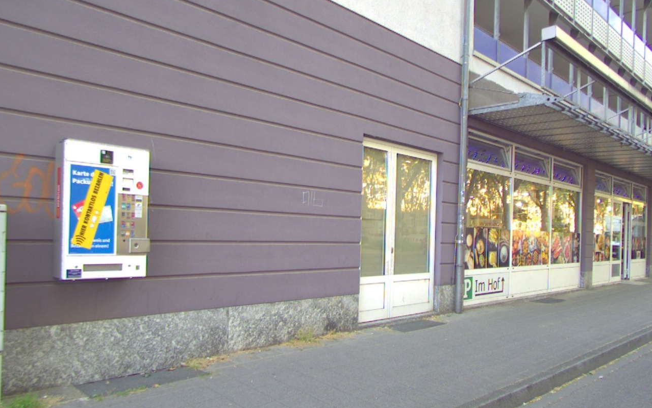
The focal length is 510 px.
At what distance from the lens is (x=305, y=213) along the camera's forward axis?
5.85 meters

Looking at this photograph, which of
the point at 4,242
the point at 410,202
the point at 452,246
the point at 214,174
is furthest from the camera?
the point at 452,246

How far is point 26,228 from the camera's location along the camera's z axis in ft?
12.3

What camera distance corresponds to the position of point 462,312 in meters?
7.93

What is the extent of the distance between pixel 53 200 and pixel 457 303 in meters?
6.25

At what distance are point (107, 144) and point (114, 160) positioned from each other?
0.13m

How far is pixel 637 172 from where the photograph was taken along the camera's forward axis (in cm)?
1576

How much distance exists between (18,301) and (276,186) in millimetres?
2730

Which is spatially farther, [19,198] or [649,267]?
[649,267]

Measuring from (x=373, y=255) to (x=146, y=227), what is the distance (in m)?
3.46

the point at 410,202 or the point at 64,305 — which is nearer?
the point at 64,305

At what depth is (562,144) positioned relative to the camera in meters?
11.5

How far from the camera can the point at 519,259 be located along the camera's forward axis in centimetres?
1016

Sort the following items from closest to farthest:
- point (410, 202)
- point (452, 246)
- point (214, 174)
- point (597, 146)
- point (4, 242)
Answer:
point (4, 242) < point (214, 174) < point (410, 202) < point (452, 246) < point (597, 146)

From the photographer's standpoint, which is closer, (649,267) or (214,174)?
(214,174)

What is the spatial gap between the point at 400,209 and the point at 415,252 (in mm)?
758

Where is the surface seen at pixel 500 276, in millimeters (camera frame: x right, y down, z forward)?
(3269, 1316, 9605)

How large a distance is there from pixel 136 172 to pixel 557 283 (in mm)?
10288

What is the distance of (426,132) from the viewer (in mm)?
7681

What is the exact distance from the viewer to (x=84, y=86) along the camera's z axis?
409 centimetres

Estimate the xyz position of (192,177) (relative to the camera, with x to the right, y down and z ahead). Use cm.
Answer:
(-128, -24, 479)

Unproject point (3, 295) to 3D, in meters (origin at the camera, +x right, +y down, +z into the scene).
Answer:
(-2.20, 0.60, 3.34)

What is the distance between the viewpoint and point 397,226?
24.3 feet
